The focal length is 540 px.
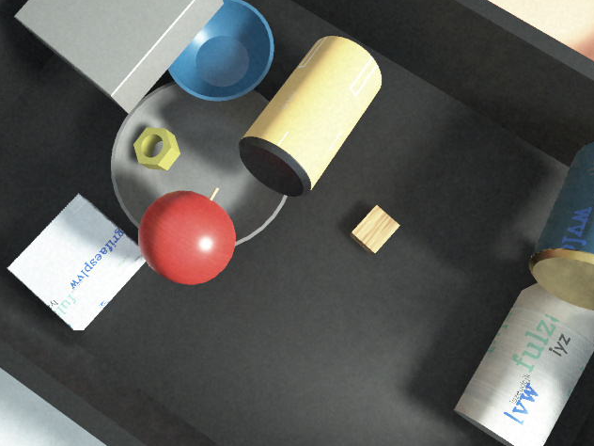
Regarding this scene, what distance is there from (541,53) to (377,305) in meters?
0.234

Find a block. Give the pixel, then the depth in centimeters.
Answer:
(374, 230), 47.1 centimeters

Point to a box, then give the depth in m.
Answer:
(78, 262), 0.443 m

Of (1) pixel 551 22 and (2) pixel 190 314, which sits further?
(1) pixel 551 22

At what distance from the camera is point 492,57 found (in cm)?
43.4

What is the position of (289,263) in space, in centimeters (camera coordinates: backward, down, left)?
(-47.6, 3.6, 0.7)

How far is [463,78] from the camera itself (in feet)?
1.570

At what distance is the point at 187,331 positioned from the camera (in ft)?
1.512

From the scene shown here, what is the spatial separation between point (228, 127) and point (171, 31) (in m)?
0.110

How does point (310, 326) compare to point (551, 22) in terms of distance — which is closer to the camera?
point (310, 326)

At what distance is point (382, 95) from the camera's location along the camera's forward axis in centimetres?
51.1

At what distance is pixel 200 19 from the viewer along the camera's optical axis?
0.429 metres

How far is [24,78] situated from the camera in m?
0.488

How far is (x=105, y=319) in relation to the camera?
0.460 meters

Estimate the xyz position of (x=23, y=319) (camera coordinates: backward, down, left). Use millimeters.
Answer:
(-420, 76, 216)

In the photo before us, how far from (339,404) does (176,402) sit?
137 mm

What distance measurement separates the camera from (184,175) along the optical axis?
48.3 cm

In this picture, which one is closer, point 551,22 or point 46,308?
point 46,308

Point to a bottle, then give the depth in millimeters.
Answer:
[531, 369], 406 millimeters

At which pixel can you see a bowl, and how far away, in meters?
[226,54], 0.470 meters

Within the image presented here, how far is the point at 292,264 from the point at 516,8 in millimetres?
331
